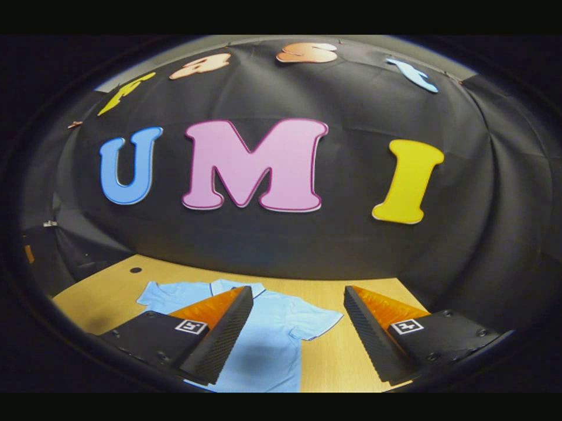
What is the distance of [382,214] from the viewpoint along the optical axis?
1.435ft

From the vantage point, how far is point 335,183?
41.4 centimetres

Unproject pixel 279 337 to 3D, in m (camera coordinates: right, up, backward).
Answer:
(-0.013, -0.337, -0.312)

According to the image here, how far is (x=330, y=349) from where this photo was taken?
10.14 inches

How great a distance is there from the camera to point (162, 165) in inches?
16.23

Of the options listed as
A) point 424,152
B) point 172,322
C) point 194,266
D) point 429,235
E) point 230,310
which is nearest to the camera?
point 172,322

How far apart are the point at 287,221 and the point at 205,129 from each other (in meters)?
0.36

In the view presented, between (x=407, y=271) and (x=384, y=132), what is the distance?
59.2cm

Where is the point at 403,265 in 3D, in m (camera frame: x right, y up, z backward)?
(0.460, -0.228, -0.519)

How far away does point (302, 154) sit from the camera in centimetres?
39.1

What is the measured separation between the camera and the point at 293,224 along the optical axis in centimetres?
47.3

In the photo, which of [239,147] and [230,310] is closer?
[230,310]

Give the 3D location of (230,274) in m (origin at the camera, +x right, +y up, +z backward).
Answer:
(-0.195, -0.268, -0.609)

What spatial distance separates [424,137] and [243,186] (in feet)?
1.76

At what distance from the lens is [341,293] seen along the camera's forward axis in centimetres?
50.8

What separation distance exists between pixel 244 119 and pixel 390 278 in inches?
31.08

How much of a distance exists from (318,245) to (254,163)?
0.31 meters

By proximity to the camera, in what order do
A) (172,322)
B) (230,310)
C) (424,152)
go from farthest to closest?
(424,152) → (230,310) → (172,322)

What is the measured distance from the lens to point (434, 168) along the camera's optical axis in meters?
0.35

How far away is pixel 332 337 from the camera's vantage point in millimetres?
302

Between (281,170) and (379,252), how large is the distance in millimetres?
421

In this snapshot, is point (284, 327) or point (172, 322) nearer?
point (172, 322)

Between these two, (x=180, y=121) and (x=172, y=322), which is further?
(x=180, y=121)
